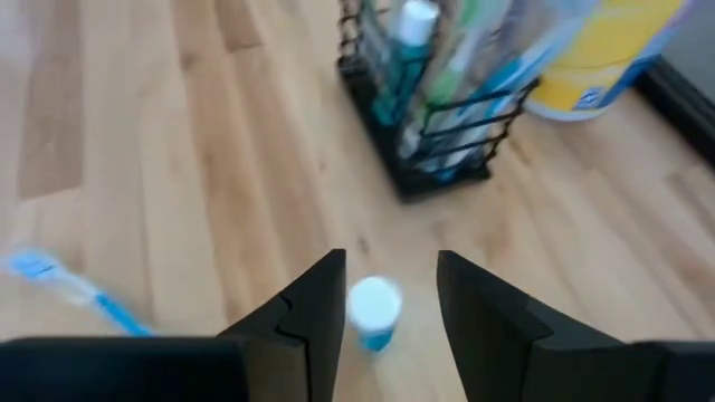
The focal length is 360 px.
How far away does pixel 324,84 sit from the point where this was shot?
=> 13.3 in
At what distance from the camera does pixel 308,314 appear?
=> 2.6 in
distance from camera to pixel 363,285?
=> 6.2 in
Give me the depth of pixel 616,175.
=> 11.8 in
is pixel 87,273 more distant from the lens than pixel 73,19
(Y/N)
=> N
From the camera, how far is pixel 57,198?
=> 10.7 in
